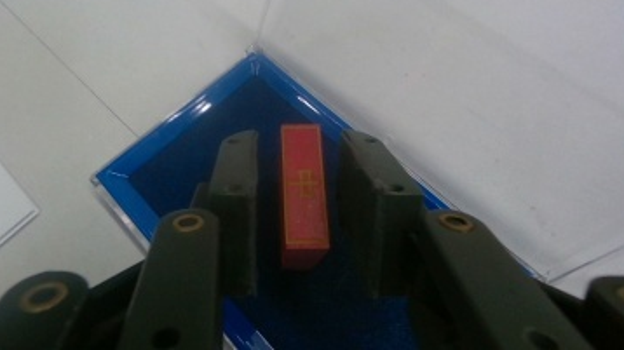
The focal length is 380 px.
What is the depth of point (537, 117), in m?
0.165
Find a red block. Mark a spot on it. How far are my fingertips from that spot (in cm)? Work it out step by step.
Where the fingertips would meet: at (293, 169), depth ≈ 11.2 cm
Red block: at (304, 194), depth ≈ 9.1 cm
Forward = object depth − fingertip depth = 9.1 − 11.2 = -2.1 cm
Right of the fingertips ≈ 0.1 cm
Down from the fingertips ≈ 0.4 cm
Distance = √(forward² + right² + down²) = √((-2.1)² + 0.1² + 0.4²) = 2.1 cm
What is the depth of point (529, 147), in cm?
15.9
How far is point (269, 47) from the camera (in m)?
0.184
